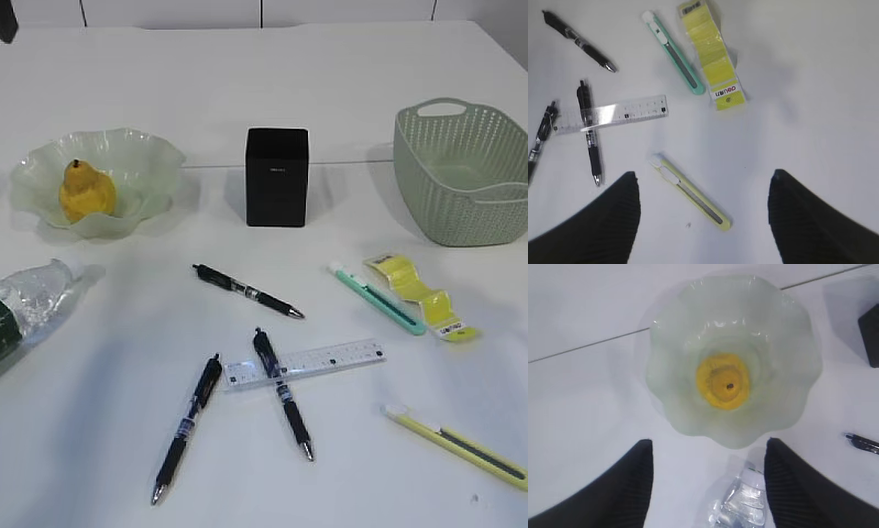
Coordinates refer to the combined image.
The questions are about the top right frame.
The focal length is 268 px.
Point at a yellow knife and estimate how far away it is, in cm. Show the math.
Position in the image: (690, 192)
Opposite edges: (652, 155), (728, 228)
Span in pixels = sqrt((728 - 652)**2 + (228 - 155)**2) = 105 px
Real span ~ 12.8 cm
Depth = focal length * real span / span in pixels = 268 * 12.8 / 105 = 32.7 cm
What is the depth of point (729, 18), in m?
0.34
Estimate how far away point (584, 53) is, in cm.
37.7
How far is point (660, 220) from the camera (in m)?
0.35
